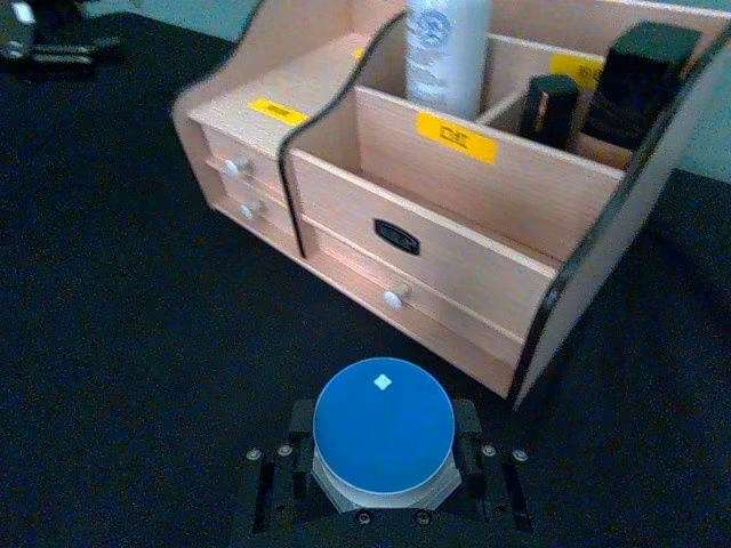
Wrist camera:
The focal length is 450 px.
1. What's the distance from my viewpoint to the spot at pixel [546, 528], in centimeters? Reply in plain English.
Looking through the camera, the spot at pixel [546, 528] is about 11.2cm away.
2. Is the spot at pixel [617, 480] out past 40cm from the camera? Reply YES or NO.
NO
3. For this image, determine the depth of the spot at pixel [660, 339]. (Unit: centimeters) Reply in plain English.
Looking through the camera, the spot at pixel [660, 339] is about 25.2cm away.
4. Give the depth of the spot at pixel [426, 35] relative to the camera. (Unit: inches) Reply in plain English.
From the viewpoint of this photo, the spot at pixel [426, 35] is 9.1in away.
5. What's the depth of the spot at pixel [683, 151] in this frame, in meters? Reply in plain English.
From where the picture was taken, the spot at pixel [683, 151] is about 0.366m away.
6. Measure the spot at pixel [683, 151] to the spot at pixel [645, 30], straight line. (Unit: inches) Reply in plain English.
Taking depth into account, the spot at pixel [683, 151] and the spot at pixel [645, 30] are 8.9in apart.
